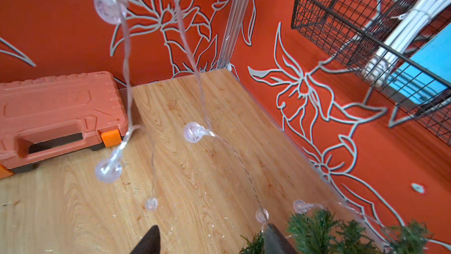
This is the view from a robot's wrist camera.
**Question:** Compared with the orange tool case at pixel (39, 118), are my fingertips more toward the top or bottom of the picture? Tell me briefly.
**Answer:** The fingertips are closer to the bottom edge than the orange tool case at pixel (39, 118).

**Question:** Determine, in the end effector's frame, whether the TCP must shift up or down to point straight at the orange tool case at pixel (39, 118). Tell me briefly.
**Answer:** Go down.

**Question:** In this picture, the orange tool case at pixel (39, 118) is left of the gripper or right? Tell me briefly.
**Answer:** From what I can see, left.

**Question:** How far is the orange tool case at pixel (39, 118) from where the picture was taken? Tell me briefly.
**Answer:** I'd estimate 33.7 cm.

